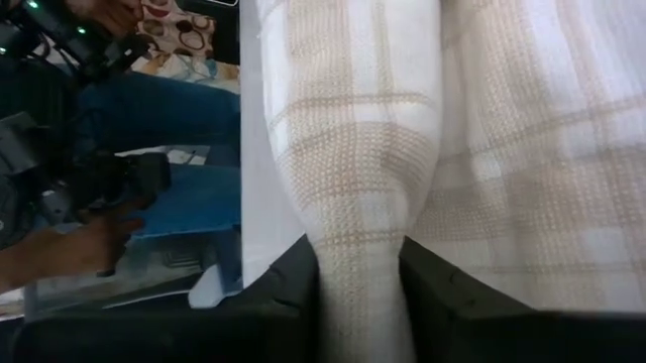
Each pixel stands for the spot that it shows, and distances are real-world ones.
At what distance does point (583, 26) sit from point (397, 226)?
77 mm

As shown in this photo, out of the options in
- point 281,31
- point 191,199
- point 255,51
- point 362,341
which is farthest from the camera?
point 191,199

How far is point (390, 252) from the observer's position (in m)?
0.086

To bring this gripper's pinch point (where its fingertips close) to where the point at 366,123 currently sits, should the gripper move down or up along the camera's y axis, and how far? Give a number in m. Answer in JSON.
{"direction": "up", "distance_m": 0.037}

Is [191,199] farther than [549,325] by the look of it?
Yes

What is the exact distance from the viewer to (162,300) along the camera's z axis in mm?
1078

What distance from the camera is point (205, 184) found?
0.755 meters

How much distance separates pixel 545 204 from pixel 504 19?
0.061 meters

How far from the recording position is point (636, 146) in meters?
0.083

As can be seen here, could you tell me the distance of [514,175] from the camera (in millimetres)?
111

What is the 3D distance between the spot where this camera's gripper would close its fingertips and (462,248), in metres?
0.047

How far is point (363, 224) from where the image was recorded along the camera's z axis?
3.42 inches

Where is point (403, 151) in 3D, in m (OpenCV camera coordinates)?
(0.025, -0.010, 0.100)

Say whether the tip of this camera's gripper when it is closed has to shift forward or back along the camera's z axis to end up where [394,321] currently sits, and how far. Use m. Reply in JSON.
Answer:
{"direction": "back", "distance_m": 0.029}

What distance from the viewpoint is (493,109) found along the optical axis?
11.3cm

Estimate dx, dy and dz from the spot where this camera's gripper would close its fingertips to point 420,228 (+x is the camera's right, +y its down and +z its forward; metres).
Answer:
(0.029, -0.001, 0.023)

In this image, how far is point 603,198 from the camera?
8.9 centimetres

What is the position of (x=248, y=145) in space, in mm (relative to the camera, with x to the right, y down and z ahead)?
(-61, -32, 268)

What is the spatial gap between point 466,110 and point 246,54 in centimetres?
19.0

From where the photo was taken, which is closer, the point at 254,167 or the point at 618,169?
the point at 618,169

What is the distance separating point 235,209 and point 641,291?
792 millimetres

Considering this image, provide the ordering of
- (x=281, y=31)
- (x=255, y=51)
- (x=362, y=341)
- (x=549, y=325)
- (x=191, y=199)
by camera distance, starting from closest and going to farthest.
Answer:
(x=549, y=325), (x=362, y=341), (x=281, y=31), (x=255, y=51), (x=191, y=199)

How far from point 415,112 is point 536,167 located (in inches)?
1.67

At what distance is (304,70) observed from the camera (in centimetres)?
10.4

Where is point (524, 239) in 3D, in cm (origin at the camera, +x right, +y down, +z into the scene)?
(6.8, 1.9, 10.9)

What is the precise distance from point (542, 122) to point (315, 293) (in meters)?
0.087

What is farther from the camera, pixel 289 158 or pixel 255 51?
pixel 255 51
